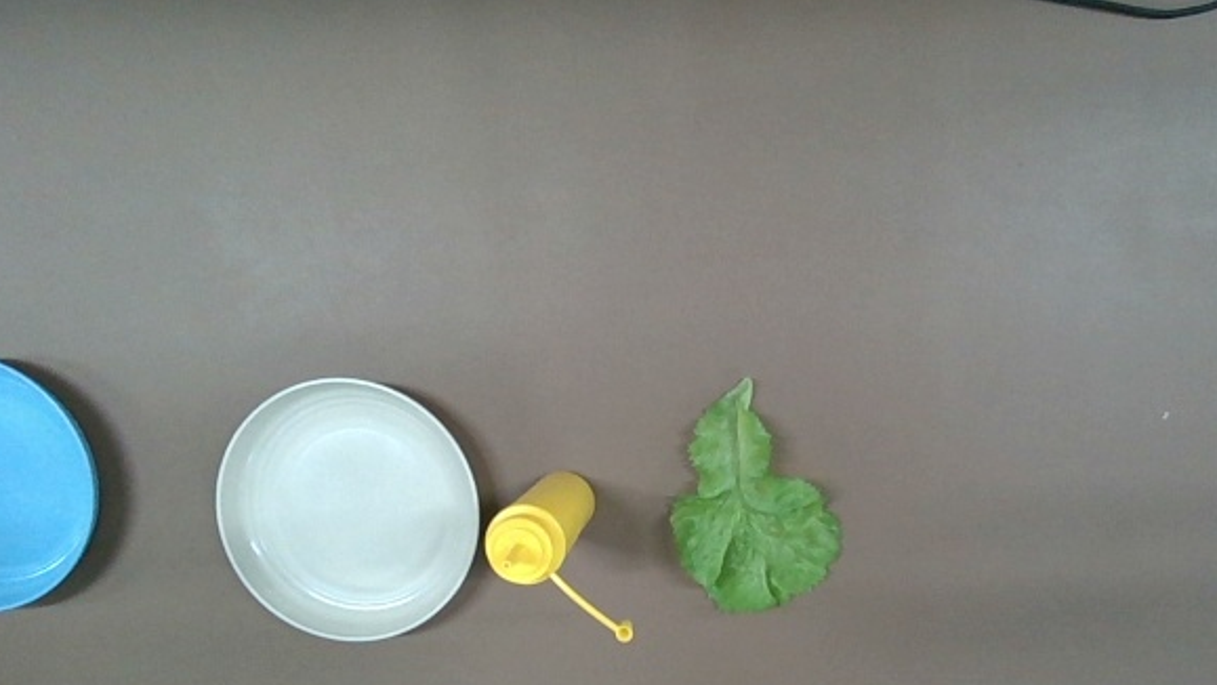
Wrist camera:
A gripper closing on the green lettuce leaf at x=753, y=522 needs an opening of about 9.6 cm.
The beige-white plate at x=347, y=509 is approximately 19.8 cm in width.
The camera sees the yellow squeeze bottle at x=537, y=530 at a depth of 46.1 cm.
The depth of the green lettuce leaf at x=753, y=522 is 59.0 cm.
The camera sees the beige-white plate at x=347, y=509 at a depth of 62.0 cm.
